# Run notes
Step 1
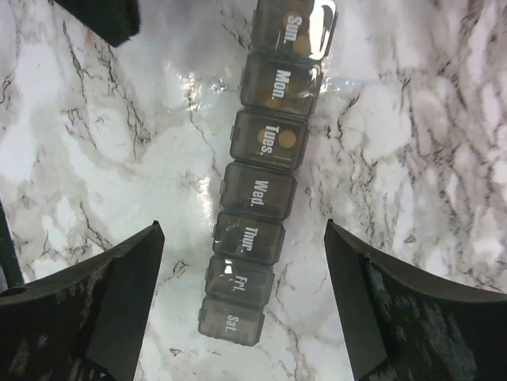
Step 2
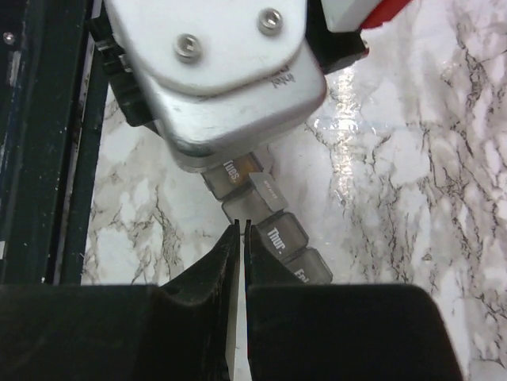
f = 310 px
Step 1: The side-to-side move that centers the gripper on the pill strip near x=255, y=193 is 6 mm to the right.
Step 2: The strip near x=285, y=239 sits 68 mm from the gripper's fingertips.
